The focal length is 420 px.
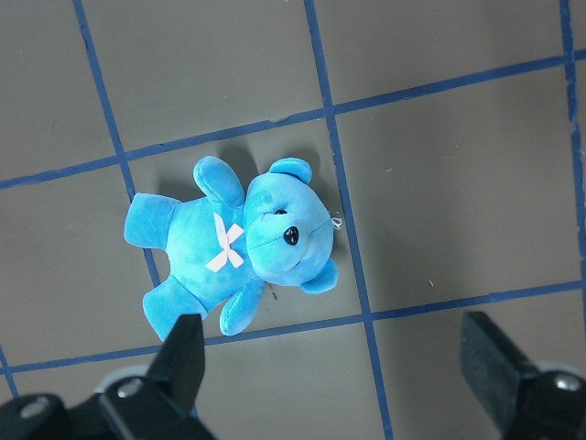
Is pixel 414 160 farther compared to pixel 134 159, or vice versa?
pixel 134 159

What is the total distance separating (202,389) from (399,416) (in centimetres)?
23.5

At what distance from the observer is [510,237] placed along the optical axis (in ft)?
1.478

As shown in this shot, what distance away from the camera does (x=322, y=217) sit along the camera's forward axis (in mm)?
422

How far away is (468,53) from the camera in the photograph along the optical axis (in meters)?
0.427

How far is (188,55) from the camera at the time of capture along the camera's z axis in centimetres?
45.4

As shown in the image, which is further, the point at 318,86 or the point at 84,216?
the point at 84,216

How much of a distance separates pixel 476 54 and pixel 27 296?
580mm

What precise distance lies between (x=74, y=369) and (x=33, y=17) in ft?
1.360

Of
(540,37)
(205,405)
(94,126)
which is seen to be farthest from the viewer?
(205,405)

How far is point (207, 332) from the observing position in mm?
497

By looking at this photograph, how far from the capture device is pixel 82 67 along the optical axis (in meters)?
0.468

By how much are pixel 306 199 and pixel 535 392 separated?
32.2 centimetres

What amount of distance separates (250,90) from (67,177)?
0.777ft

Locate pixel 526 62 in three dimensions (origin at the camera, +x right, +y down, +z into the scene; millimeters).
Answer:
(230, -157, 424)

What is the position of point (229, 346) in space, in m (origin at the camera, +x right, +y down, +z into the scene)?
(-0.080, 0.151, 0.500)

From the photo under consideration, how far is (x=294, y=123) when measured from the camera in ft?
1.489

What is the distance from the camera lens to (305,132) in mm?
454

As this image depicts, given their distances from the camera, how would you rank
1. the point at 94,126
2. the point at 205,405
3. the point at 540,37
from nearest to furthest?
1. the point at 540,37
2. the point at 94,126
3. the point at 205,405

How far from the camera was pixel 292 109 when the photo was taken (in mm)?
452

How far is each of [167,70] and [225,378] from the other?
1.178ft

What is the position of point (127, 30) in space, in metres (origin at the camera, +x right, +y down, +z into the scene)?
(-0.183, -0.204, 0.457)

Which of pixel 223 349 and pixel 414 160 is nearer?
pixel 414 160
